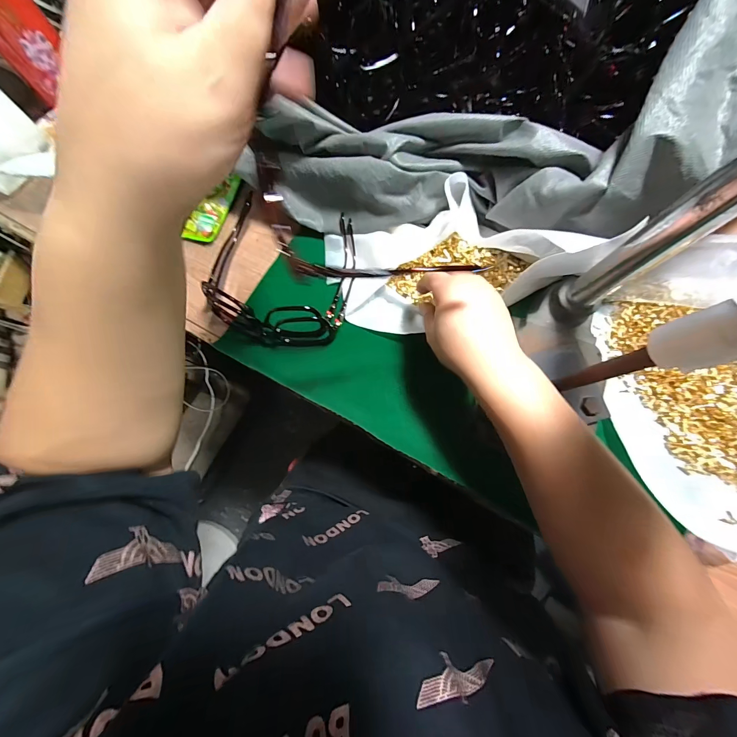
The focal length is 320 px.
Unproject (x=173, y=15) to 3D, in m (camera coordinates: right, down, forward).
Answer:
(-0.062, -0.113, 0.101)

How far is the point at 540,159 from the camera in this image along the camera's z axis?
0.946ft

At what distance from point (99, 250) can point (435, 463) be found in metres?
0.304

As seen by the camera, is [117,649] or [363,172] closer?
[117,649]

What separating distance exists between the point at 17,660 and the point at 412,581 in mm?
220

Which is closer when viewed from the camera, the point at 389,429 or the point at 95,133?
the point at 95,133

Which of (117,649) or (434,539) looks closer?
(117,649)

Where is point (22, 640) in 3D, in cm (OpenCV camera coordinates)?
(-13.6, 10.7, 12.5)

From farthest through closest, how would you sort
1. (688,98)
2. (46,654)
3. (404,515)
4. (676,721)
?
(404,515) > (688,98) > (676,721) > (46,654)

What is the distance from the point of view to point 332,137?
31.8 cm

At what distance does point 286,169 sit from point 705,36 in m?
0.352

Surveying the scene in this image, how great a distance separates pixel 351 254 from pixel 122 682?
0.364 meters

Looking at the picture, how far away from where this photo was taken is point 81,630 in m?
0.134

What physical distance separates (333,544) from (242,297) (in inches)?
11.40

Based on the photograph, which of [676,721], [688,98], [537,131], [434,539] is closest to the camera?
[676,721]

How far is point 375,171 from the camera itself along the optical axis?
1.037 feet

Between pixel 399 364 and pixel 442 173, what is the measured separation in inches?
7.88

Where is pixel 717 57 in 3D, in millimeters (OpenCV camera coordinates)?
(245, -218, 224)

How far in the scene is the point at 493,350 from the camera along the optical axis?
0.827 feet

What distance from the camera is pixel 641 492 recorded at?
0.218 m

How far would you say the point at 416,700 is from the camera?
0.567ft

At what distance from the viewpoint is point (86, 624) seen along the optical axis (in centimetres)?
13.6

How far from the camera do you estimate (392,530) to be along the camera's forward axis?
0.343 metres
